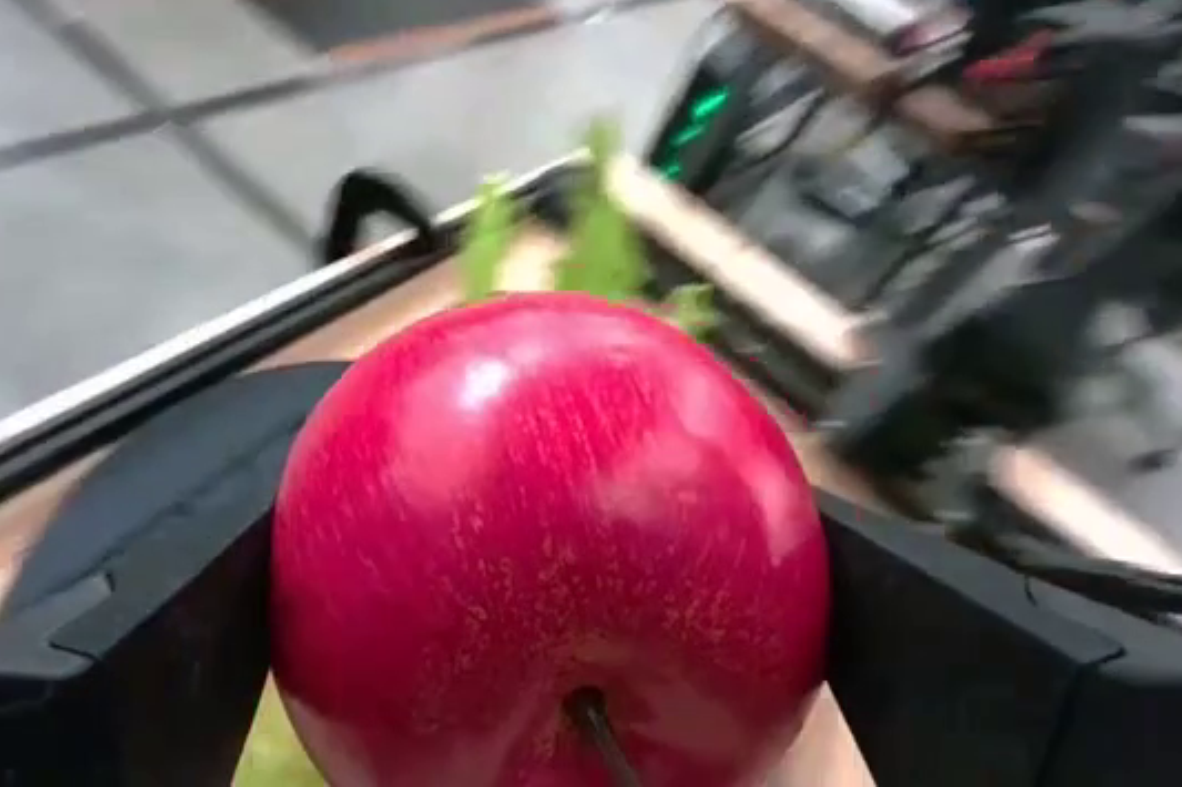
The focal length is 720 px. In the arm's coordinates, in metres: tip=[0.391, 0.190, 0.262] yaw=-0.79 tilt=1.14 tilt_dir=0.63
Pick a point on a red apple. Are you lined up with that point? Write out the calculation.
Red apple: pixel (551, 533)
Where the gripper would land if it went straight down: (554, 519)
Offset right in the picture ≈ -0.011 m
Offset up in the picture ≈ -0.020 m
Picture right, in the arm's axes = (cos(yaw), sin(yaw)) = (cos(-0.79), sin(-0.79)) = (0.704, -0.710)
Picture up, in the arm's axes = (-sin(yaw), cos(yaw)) = (0.710, 0.704)
Move = offset right × picture right + offset up × picture up = -0.011 × (0.704, -0.710) + (-0.020) × (0.710, 0.704) = (-0.022, -0.006) m
Target = tip + move = (0.391, 0.190) + (-0.022, -0.006) = (0.369, 0.184) m
Length of the move = √((-0.022)² + (-0.006)²) = 0.023 m
Lined up (within 0.02 m)? 0.023 ≥ 0.02, so no
